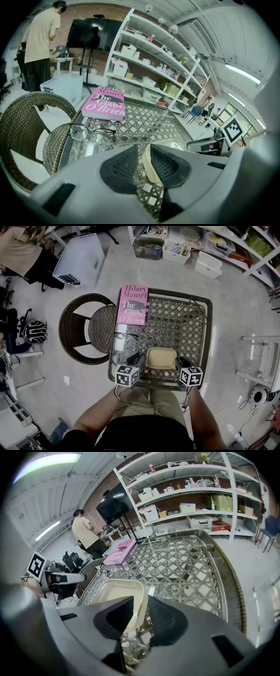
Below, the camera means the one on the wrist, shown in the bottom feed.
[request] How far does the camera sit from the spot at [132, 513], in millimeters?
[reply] 1686 mm or so.
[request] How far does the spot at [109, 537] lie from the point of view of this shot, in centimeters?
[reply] Approximately 184.6 cm.
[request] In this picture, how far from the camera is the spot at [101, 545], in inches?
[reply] It's about 52.5 in away.
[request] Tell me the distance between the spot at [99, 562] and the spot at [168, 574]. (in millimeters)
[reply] Best guess: 774 mm.
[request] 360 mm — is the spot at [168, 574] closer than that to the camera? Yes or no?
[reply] Yes
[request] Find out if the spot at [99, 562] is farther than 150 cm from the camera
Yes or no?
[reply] No
